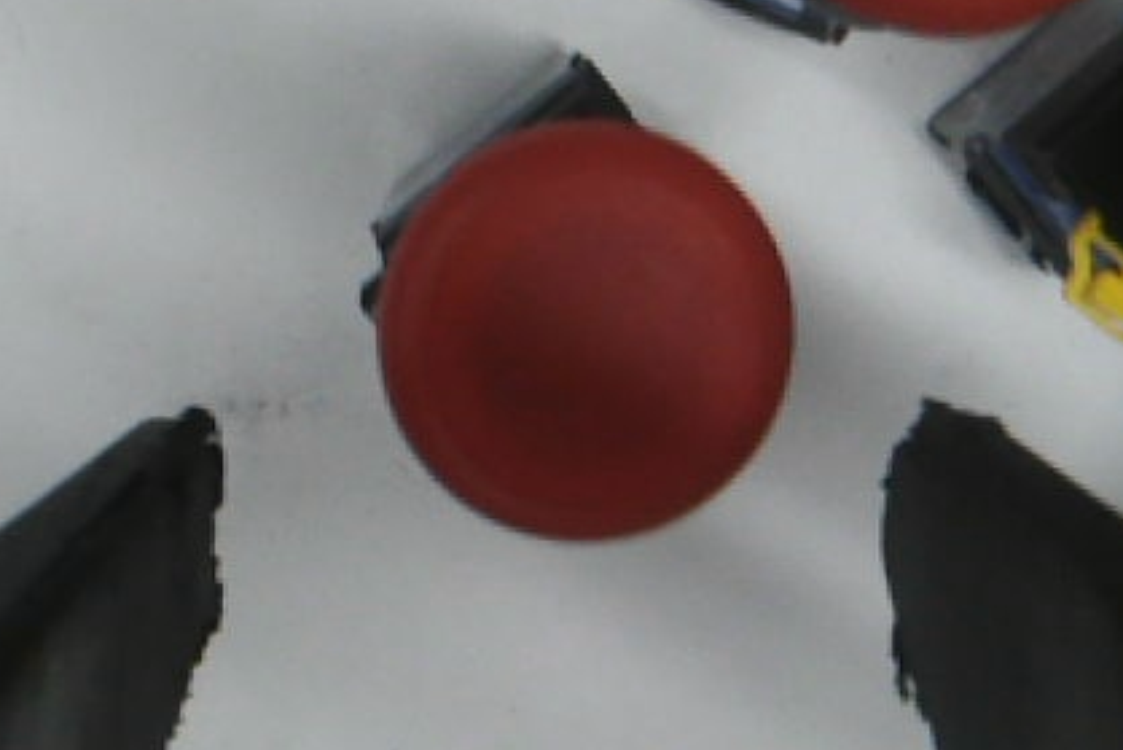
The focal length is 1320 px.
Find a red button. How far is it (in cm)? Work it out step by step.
Pixel: (587, 299)
Endpoints: (439, 477), (730, 186)
Apparent size = sqrt((730 - 439)^2 + (477 - 186)^2) = 412 px
Real size ≈ 3.7 cm
Depth = focal length * real size / apparent size = 1320 * 3.7 / 412 = 11.9 cm
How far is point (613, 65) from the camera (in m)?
0.191
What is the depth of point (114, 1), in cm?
18.3
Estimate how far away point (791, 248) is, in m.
0.198
